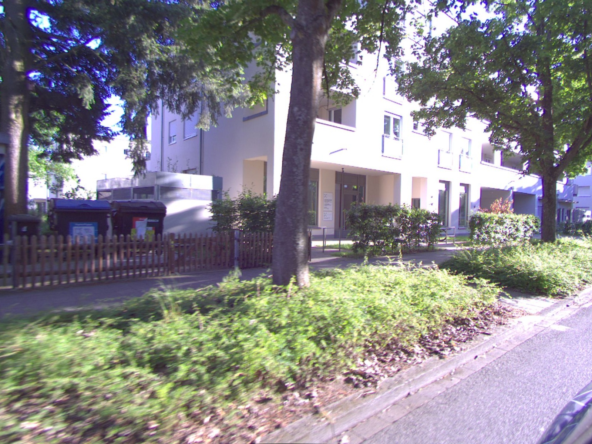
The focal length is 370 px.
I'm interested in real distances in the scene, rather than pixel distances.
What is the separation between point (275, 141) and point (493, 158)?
89.5 feet

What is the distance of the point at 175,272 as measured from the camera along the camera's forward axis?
7535mm

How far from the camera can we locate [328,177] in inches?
775

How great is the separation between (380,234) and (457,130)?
15490mm

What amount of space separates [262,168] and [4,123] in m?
9.42

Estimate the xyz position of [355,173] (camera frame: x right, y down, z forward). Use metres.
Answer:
(3.46, -2.71, 21.37)

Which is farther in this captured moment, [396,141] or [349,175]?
[349,175]

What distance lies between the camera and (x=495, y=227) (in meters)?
18.6

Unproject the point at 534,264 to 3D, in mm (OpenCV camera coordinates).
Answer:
(5196, 890, 8149)

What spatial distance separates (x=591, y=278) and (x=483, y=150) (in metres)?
26.2

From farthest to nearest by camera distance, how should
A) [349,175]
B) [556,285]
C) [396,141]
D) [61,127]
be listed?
[349,175] → [396,141] → [61,127] → [556,285]

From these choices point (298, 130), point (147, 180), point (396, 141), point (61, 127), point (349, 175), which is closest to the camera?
point (298, 130)

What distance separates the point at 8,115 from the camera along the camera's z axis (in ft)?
34.4

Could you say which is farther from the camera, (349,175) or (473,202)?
(473,202)

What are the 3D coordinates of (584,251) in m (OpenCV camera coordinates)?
(7.78, 0.77, 10.14)

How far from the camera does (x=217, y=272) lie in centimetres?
781

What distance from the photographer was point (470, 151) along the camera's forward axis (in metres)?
26.0

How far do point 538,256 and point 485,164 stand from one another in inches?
827

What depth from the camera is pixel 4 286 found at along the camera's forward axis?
5.73m

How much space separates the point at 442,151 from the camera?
23121 mm

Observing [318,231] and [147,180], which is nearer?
[147,180]

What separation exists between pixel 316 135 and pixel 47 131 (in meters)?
17.2

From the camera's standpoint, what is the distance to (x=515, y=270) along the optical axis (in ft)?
27.3
